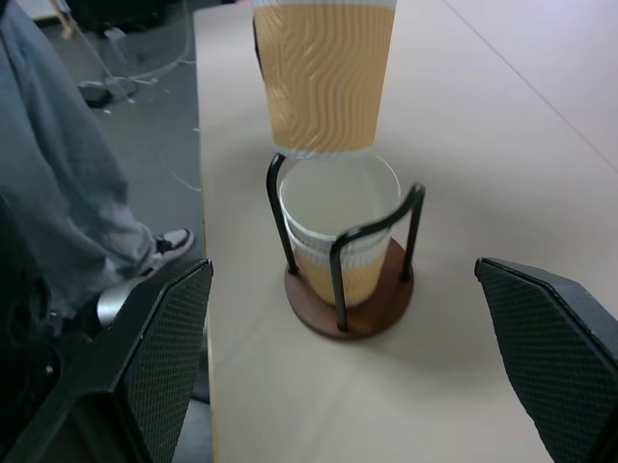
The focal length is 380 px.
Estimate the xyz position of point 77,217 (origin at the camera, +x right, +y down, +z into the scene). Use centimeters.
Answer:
(-50.3, -3.2, 83.5)

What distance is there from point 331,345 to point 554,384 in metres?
0.219

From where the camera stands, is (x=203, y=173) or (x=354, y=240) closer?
(x=354, y=240)

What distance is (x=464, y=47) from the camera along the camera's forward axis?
490 millimetres

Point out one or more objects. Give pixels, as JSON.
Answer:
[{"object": "wire cup holder", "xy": [350, 289]}]

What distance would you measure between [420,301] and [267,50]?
0.213 meters

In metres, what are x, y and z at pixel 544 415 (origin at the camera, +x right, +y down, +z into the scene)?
(0.048, 0.037, 0.075)

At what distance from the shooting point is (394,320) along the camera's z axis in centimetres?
28.1

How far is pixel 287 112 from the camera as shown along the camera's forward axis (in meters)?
0.176

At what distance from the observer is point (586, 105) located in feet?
1.330

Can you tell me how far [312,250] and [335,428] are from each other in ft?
0.401

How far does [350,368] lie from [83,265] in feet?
2.443

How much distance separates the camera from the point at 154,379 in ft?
0.215

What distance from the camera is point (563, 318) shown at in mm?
69

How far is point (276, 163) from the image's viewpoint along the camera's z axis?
0.745 feet

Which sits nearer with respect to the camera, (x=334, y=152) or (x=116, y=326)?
(x=116, y=326)

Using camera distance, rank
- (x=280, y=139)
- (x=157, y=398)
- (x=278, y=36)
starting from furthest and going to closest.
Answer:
(x=280, y=139)
(x=278, y=36)
(x=157, y=398)

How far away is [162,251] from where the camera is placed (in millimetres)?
1183
